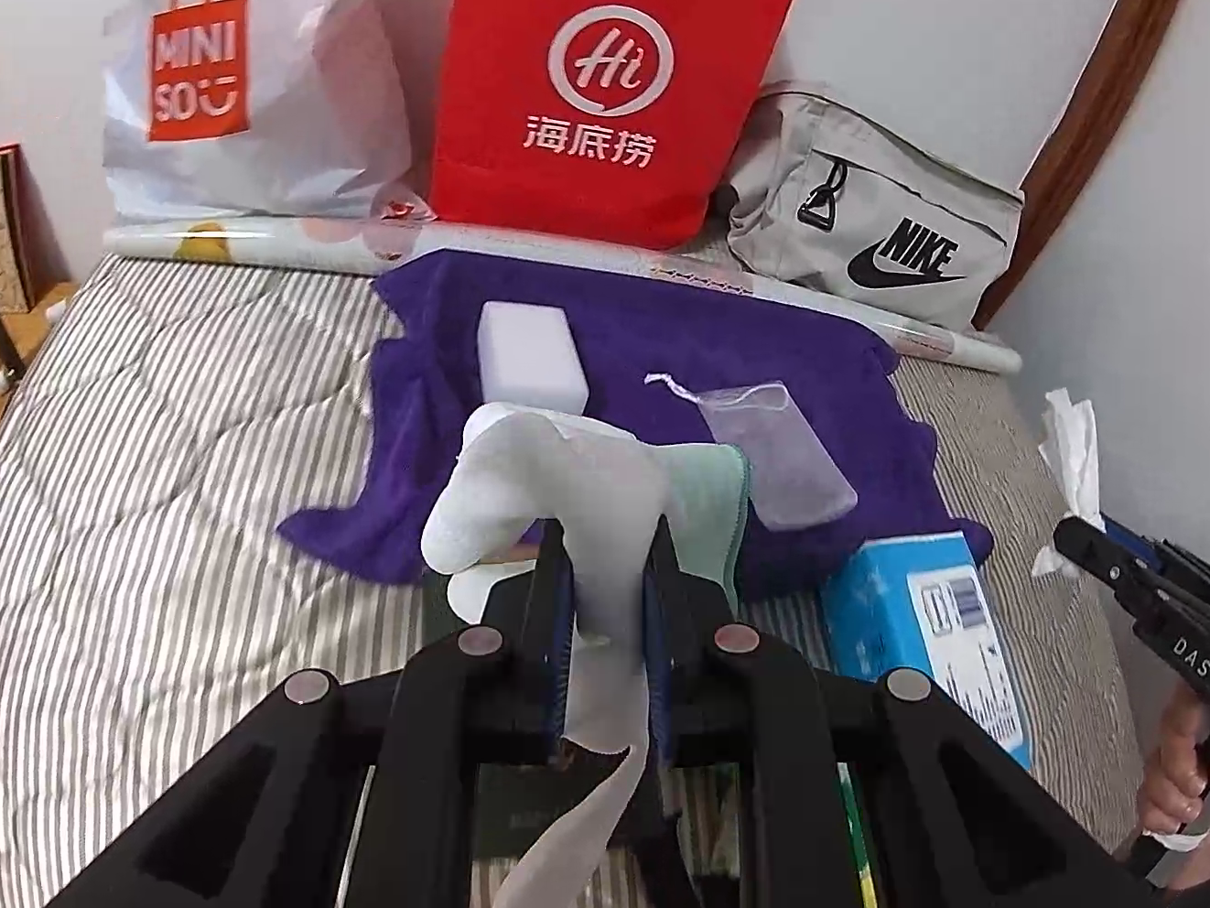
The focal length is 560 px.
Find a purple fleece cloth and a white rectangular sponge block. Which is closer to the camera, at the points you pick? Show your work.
Purple fleece cloth: at (641, 339), depth: about 38.2 cm
White rectangular sponge block: at (532, 357), depth: about 30.2 cm
Compare the depths: 30.2 < 38.2
Answer: white rectangular sponge block
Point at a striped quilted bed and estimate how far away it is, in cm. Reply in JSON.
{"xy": [135, 448], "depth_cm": 23.5}
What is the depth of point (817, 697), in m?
0.06
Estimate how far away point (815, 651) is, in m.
0.28
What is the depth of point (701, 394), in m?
0.36
